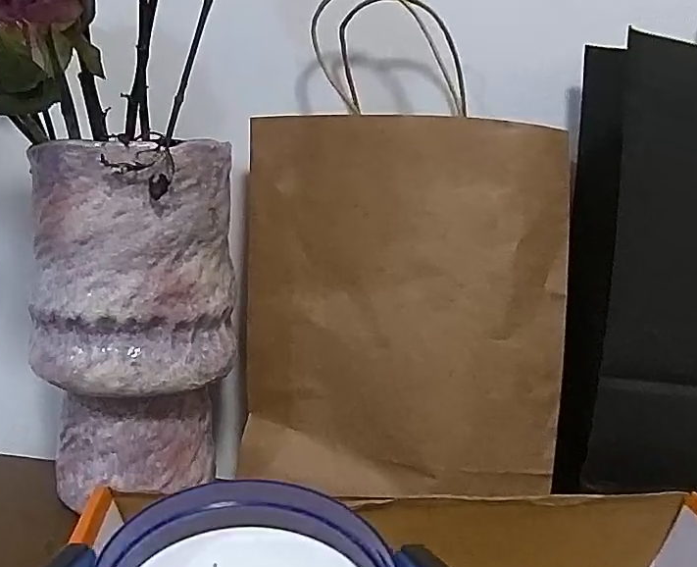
> How far is pixel [98, 168] to pixel [584, 388] in cm? Tell me briefly.
Just about 30.7cm.
> Which is closest to the camera between pixel [253, 417] and pixel [175, 336]? Tell me briefly.
It's pixel [175, 336].
> How much depth separates pixel [98, 168] from pixel [457, 303] in cm? Tell me briefly.
by 6.4cm
> Distance to pixel [21, 214] exceeds distance to pixel [205, 231] by how much in cm? Tell me briefly.
Depth difference is 10.1cm.
> At what distance from the camera does pixel [584, 388] appear in cm? Tell me briefly.
Somewhere near 42.2cm.
